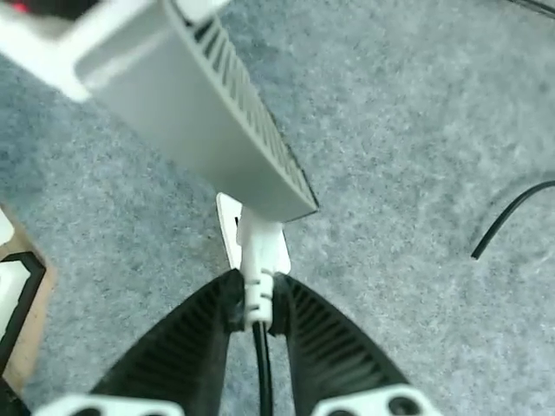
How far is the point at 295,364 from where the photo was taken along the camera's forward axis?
3.64 inches

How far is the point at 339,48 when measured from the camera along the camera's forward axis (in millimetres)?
224

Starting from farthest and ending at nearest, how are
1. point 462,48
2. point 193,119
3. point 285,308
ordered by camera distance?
point 462,48 > point 285,308 > point 193,119

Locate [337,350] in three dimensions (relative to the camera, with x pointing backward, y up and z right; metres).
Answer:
(-0.093, -0.034, 0.012)

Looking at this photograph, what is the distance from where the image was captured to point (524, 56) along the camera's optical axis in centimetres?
23.2

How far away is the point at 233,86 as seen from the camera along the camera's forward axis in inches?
3.40

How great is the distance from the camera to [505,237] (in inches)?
8.69

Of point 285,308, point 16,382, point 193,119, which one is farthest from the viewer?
point 16,382

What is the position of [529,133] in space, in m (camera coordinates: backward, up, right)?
(-0.228, 0.043, 0.140)

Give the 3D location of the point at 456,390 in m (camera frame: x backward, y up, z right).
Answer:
(-0.211, -0.098, 0.091)

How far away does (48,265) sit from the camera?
0.201m

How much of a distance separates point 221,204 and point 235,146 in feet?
0.351

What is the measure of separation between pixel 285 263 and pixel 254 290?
0.299 ft

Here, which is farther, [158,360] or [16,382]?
[16,382]

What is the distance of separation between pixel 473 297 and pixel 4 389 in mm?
249

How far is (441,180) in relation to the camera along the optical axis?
8.67 inches

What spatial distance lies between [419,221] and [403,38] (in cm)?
10.6

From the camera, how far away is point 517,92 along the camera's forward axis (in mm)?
230

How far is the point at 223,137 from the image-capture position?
0.087m

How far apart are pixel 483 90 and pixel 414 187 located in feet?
0.235

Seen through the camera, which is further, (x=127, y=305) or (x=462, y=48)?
(x=462, y=48)

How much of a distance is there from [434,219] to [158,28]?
0.188m

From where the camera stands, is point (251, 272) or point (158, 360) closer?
point (158, 360)
